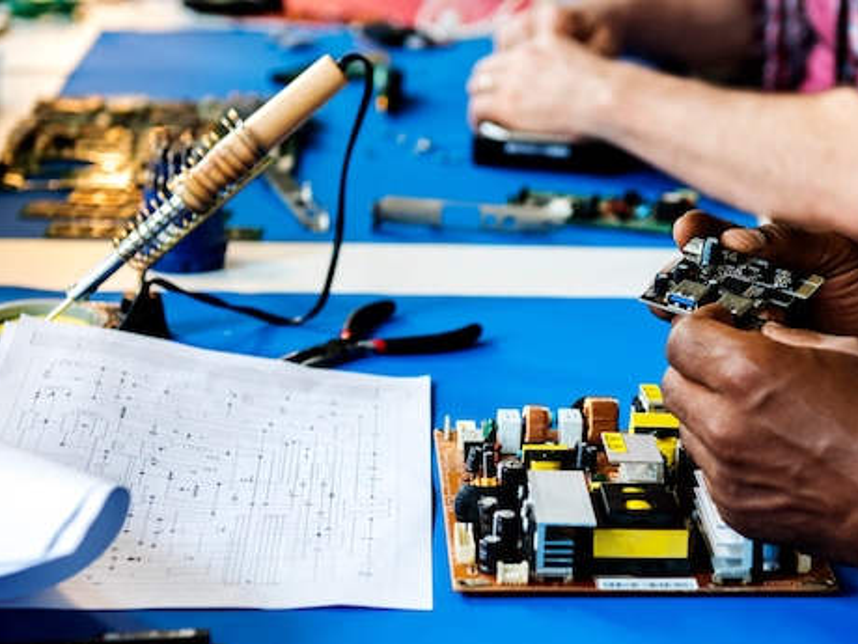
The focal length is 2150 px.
<question>Which of the power supply circuit board near column 597, row 508 or the pliers near column 368, row 342 is the shorter distance from the camera?</question>
<answer>The power supply circuit board</answer>
<question>Which of the white paper with schematic near column 224, row 471 or the surface at column 733, row 182 is the shorter distance from the camera?</question>
<answer>The white paper with schematic near column 224, row 471</answer>
<question>Which of the surface at column 331, row 131 or the surface at column 43, row 626 is the shorter distance from the camera?</question>
<answer>The surface at column 43, row 626</answer>
<question>Depth of the surface at column 75, row 193 from the viewer?</question>
<answer>Roughly 1.40 m</answer>
